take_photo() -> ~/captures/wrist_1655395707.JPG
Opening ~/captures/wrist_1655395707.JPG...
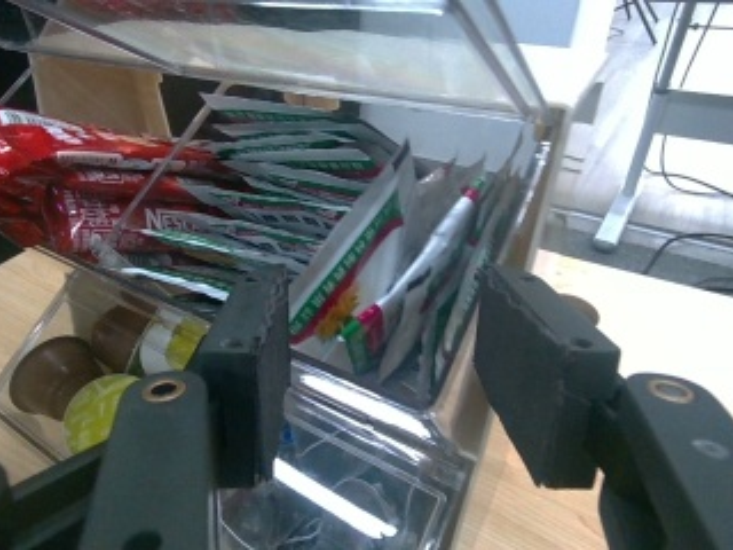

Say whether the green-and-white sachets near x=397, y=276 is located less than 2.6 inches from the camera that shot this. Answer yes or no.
no
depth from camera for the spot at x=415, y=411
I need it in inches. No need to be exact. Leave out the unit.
5
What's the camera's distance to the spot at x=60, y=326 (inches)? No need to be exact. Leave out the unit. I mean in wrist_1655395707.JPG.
12
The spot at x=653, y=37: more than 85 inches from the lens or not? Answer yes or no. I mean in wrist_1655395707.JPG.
yes
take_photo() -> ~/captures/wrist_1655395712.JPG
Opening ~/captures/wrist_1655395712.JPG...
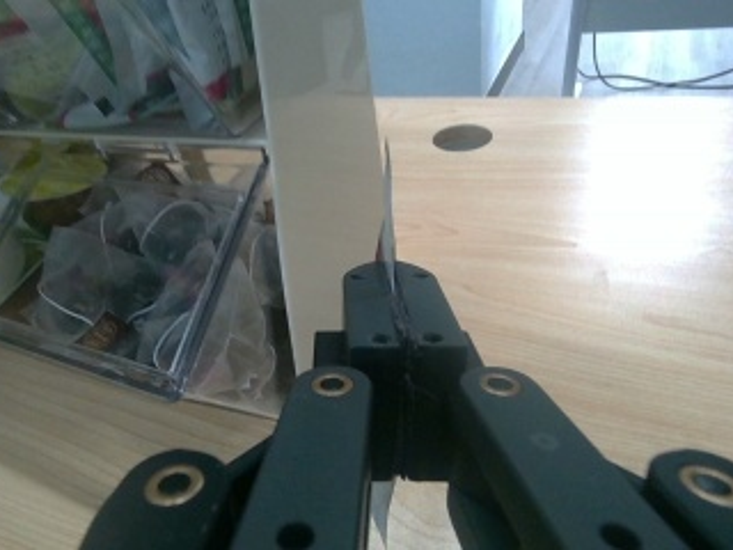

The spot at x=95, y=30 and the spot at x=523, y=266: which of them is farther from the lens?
spot at x=523, y=266
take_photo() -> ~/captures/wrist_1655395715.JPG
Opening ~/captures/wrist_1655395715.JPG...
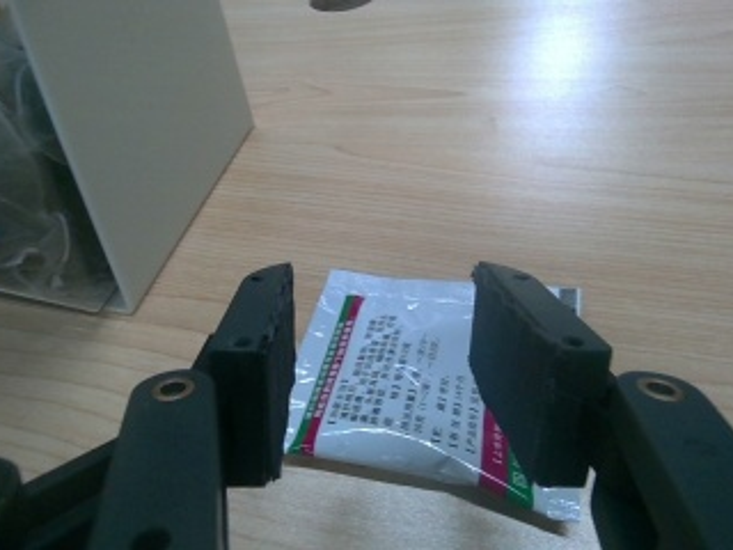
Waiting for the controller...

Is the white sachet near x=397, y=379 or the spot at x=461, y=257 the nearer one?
white sachet near x=397, y=379
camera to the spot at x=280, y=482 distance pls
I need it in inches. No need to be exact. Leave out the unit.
6
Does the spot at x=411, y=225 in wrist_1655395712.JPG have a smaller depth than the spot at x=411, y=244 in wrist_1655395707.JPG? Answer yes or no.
no
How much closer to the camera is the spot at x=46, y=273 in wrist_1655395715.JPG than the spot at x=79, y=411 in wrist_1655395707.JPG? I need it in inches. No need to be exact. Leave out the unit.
4
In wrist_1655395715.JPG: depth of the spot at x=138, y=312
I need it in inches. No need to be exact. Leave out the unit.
7
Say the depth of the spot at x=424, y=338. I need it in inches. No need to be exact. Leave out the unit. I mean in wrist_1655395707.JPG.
6
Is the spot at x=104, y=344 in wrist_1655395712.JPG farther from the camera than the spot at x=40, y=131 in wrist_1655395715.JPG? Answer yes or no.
yes
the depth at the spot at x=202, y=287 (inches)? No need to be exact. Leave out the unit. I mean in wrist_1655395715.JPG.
7
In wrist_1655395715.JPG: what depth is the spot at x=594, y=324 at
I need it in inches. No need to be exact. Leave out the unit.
6
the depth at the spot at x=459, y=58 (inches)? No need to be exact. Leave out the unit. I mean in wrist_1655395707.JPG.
4
